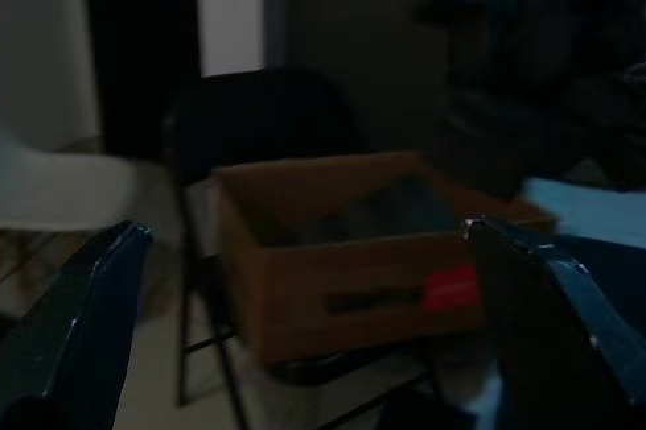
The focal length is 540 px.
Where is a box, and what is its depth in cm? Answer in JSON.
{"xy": [371, 280], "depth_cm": 71.5}
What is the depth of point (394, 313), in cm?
74.7
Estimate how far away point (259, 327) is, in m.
0.708
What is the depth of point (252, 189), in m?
0.911
